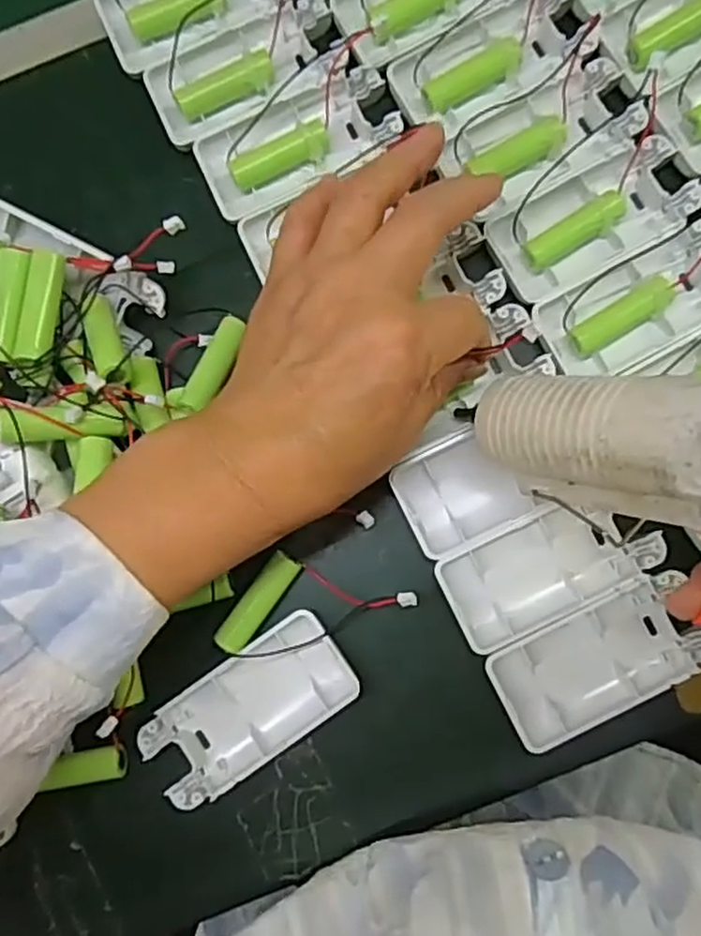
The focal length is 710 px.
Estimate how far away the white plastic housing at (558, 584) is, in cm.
31.6
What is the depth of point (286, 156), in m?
0.33
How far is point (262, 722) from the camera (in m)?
0.31
